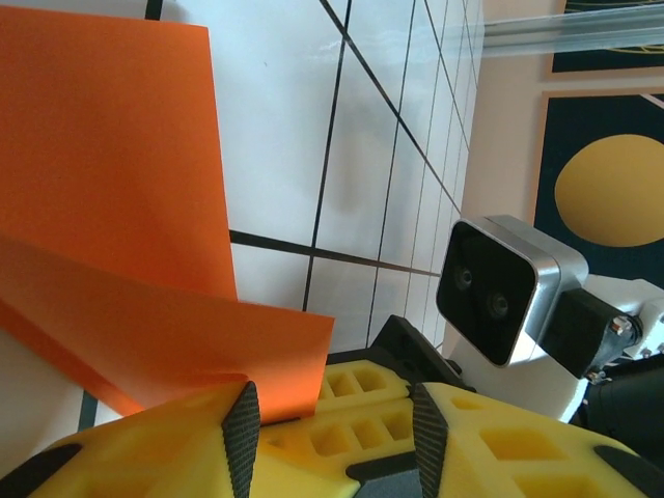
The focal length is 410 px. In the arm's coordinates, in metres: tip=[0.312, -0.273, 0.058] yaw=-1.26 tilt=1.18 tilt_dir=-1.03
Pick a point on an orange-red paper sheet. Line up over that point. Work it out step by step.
Orange-red paper sheet: pixel (143, 264)
Where the gripper would land: (246, 377)
Offset right in the image ≈ -0.006 m
Offset up in the image ≈ 0.029 m
Image right, in the arm's axes = (cos(yaw), sin(yaw)) = (cos(-1.26), sin(-1.26)) = (0.306, -0.952)
Image up, in the arm's axes = (-sin(yaw), cos(yaw)) = (0.952, 0.306)
Move = offset right × image right + offset up × image up = -0.006 × (0.306, -0.952) + 0.029 × (0.952, 0.306) = (0.026, 0.015) m
New position = tip + move = (0.312, -0.273) + (0.026, 0.015) = (0.338, -0.258) m
Distance to move = √(0.026² + 0.015²) = 0.030 m
Lined up already (within 0.02 m)? 0.030 ≥ 0.02, so no
